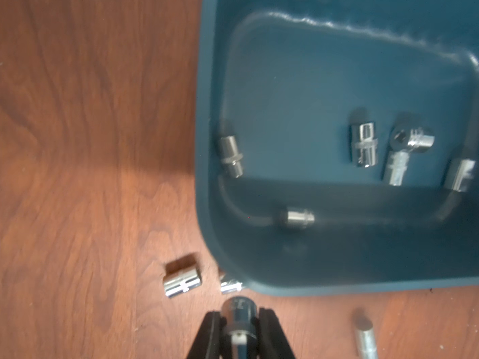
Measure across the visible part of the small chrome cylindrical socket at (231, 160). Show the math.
Real size: about 2.7 cm
Edges: (228, 135), (234, 177)
Size in pixels = sqrt((234 - 228)^2 + (177 - 135)^2) = 42 px
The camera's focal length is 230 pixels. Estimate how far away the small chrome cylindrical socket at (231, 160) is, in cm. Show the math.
Depth = focal length * real size / size in pixels = 230 * 2.7 / 42 = 14.8 cm
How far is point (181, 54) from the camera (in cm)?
14.8
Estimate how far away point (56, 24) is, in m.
0.13
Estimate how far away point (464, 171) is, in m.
0.19
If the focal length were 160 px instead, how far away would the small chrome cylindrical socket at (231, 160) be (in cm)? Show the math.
Depth = focal length * real size / size in pixels = 160 * 2.7 / 42 = 10.3 cm
